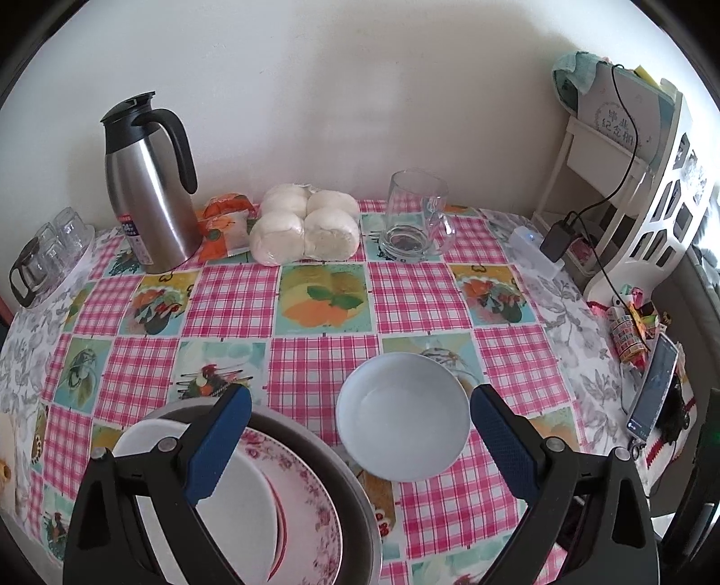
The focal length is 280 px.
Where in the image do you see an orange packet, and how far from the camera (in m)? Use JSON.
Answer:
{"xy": [224, 221], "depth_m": 0.369}

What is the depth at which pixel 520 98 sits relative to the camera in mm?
360

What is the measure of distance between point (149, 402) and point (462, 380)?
1.183 feet

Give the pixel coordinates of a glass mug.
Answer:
(416, 216)

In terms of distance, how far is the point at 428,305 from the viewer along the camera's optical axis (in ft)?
1.137

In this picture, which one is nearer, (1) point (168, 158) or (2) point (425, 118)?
(1) point (168, 158)

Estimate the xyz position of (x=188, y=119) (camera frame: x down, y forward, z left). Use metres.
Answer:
(-0.343, 0.338, 0.308)

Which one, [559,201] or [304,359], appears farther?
[559,201]

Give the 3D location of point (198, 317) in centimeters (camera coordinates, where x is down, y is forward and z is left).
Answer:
(1.0, 31.2, 20.5)

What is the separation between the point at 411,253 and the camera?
392 mm

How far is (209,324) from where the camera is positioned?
30.7 centimetres

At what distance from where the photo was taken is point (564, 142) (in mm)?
394

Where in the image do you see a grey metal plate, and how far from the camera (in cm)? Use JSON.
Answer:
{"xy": [346, 485], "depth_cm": 17.1}

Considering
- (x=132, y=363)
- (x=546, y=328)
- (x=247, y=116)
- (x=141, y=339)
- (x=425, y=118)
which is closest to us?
(x=132, y=363)

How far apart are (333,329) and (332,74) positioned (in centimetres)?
41.2

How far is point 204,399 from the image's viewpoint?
0.627ft

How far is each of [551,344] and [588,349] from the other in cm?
8.9

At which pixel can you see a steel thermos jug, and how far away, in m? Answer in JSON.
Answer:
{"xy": [149, 189], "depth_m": 0.266}

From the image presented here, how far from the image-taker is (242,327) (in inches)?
12.19

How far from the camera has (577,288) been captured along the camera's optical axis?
0.406 metres

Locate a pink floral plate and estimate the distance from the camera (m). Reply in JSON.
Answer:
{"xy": [311, 503], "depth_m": 0.172}

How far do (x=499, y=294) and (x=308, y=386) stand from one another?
0.298 meters

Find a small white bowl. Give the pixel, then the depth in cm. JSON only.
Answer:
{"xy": [402, 416], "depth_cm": 23.6}
